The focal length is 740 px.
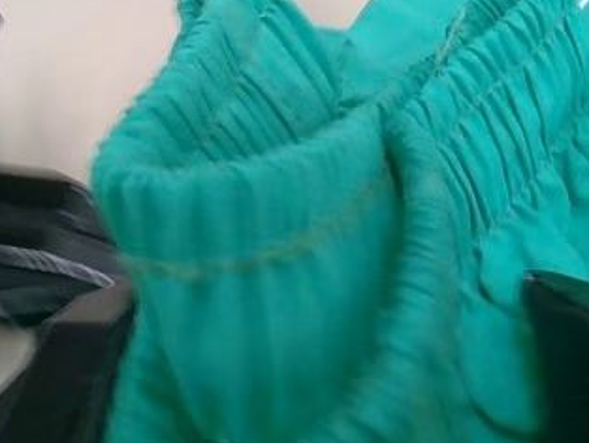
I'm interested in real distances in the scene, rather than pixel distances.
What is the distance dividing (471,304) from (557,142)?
0.112 feet

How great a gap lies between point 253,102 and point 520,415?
0.050 meters

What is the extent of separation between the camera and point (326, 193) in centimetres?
7.1

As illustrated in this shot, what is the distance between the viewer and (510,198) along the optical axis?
0.110 meters

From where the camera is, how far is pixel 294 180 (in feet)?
0.224

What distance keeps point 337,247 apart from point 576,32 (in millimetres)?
73

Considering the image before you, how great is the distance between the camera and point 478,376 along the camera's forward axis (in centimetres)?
9.5

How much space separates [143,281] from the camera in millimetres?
65

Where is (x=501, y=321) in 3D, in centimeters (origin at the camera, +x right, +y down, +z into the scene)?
(2.8, 1.3, 9.8)

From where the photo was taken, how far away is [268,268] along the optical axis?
0.066 metres

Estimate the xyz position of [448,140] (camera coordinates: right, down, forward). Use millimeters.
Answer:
(21, -11, 101)

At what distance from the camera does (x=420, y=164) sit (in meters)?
0.084

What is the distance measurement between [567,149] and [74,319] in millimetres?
84

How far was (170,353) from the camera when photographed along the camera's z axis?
65 mm

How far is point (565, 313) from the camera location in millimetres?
79

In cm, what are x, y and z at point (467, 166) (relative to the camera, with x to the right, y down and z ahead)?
(2.4, -0.8, 10.2)
